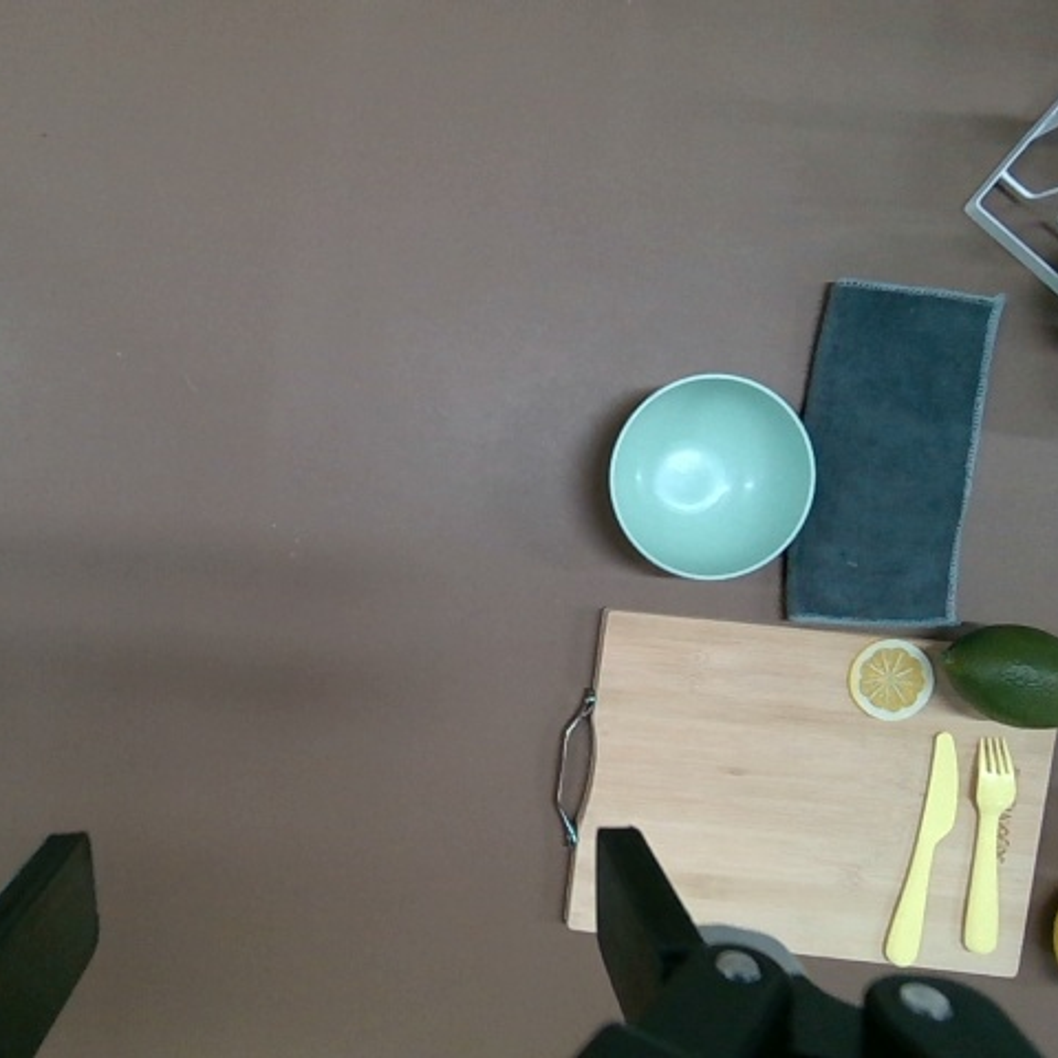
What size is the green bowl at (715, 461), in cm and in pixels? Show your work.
Physical size ≈ 13.3 cm
Edges: (713, 375), (713, 578)
Size in pixels = 578 - 375 = 203 px
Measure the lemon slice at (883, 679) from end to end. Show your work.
Physical size ≈ 5.8 cm
Edges: (849, 679), (933, 679)
Size in pixels = 933 - 849 = 84 px
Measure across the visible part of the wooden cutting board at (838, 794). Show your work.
Physical size ≈ 32.3 cm
Edges: (591, 766), (1040, 817)
Size in pixels = sqrt((1040 - 591)^2 + (817 - 766)^2) = 452 px
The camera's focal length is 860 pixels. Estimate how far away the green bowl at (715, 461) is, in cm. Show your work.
Distance = focal length * physical size / size in pixels = 860 * 13.3 / 203 = 56.3 cm
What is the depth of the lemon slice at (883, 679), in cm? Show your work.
Distance = focal length * physical size / size in pixels = 860 * 5.8 / 84 = 59.4 cm
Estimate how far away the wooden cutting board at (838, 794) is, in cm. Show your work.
Distance = focal length * physical size / size in pixels = 860 * 32.3 / 452 = 61.5 cm
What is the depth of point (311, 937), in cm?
62.8
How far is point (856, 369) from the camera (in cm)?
58.8
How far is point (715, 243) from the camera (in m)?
0.588
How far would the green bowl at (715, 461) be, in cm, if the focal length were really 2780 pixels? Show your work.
Distance = focal length * physical size / size in pixels = 2780 * 13.3 / 203 = 182.1 cm
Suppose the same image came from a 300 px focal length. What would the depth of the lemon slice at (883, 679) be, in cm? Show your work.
Distance = focal length * physical size / size in pixels = 300 * 5.8 / 84 = 20.7 cm
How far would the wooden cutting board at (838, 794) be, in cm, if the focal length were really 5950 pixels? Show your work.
Distance = focal length * physical size / size in pixels = 5950 * 32.3 / 452 = 425.2 cm
